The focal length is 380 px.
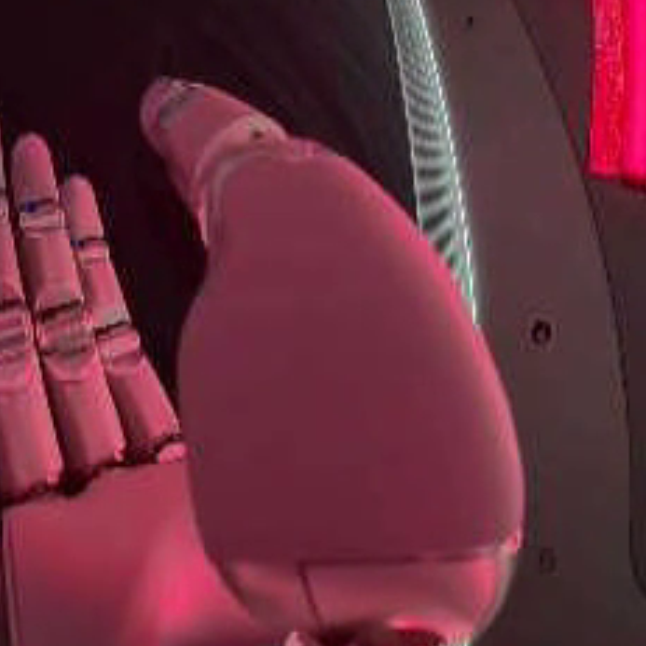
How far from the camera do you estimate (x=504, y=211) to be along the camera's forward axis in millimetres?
1623

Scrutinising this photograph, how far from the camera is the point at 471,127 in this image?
177.1 cm

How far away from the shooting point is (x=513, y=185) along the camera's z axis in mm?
1605

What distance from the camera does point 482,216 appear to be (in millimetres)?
1697

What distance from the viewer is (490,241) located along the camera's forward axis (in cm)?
165.9

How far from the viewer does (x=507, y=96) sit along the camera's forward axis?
64.51 inches

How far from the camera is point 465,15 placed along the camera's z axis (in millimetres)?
1805

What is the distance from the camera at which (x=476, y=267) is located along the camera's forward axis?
1693 mm

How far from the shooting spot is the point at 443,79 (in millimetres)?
1896

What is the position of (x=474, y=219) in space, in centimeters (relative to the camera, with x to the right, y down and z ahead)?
(72.3, -35.4, 172.7)
